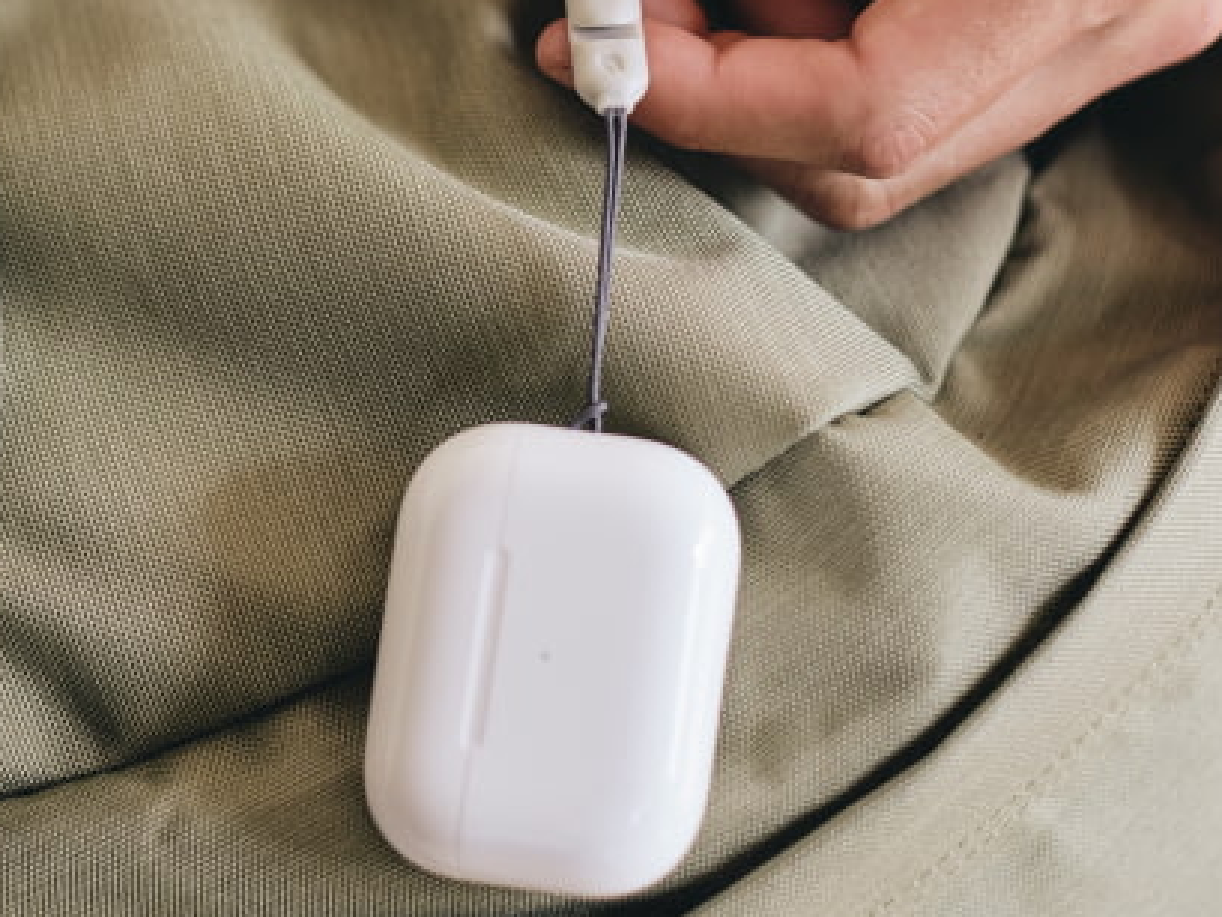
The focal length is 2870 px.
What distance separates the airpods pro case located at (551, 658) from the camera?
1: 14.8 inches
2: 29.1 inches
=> 1
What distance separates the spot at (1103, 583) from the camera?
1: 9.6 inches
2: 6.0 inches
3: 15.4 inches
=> 3
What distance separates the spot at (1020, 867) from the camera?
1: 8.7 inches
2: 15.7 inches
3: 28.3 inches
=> 2
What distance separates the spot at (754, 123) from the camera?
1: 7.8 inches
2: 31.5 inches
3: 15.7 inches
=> 3
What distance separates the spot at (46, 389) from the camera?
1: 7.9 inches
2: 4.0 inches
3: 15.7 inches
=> 3
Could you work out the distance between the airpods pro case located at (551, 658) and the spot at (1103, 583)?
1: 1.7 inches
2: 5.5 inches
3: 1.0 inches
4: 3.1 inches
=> 4
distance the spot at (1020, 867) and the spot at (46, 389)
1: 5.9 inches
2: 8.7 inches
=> 1
